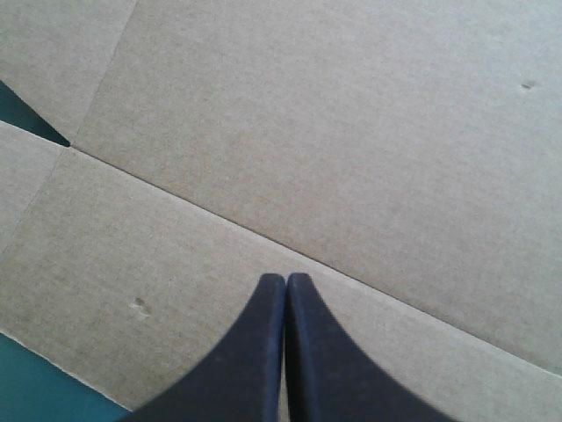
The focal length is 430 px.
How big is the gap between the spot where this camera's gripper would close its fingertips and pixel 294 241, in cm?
12.3

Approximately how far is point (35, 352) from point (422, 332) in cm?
19.7

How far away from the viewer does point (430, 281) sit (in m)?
0.237

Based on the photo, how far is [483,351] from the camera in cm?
22.5

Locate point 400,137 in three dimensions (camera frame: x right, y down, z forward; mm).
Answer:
(77, -34, 277)

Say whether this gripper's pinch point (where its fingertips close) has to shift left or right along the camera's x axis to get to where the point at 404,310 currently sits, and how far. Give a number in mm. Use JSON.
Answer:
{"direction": "right", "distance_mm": 64}

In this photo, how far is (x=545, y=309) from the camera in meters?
0.233

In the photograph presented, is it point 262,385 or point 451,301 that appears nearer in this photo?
point 262,385

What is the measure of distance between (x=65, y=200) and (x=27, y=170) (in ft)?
0.105

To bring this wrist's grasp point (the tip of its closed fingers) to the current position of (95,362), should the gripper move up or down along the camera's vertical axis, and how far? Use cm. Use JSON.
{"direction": "down", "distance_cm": 5.4}

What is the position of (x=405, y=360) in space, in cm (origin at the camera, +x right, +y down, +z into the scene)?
(6.4, 8.7, 22.3)

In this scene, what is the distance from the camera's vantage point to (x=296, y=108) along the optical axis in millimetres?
280

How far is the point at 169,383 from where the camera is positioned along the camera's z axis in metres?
0.216

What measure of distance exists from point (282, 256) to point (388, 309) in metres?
0.063

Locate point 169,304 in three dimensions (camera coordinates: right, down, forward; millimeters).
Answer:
(-58, 61, 231)

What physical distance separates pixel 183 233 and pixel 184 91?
9.5cm

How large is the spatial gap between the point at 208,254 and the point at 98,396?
0.281 ft

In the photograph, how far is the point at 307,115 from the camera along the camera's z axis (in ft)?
0.913

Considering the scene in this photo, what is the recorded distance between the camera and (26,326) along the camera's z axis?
0.225m

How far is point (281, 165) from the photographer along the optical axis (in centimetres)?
26.4

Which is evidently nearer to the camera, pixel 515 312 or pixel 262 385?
pixel 262 385

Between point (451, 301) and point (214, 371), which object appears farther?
point (451, 301)

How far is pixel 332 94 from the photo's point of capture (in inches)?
11.23

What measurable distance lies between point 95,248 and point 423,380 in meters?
0.187

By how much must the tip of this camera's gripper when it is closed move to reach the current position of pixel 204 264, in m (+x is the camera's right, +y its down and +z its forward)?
(-0.043, 0.009, 0.118)
